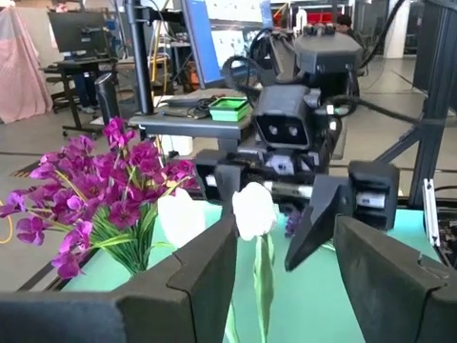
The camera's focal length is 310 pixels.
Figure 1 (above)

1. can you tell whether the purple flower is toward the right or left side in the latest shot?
left
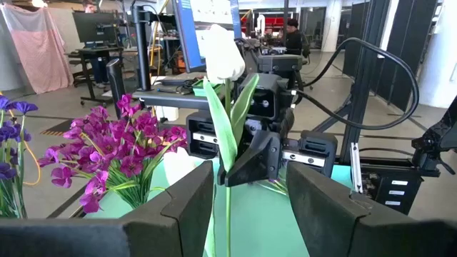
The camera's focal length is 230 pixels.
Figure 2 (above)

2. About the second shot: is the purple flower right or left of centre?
left
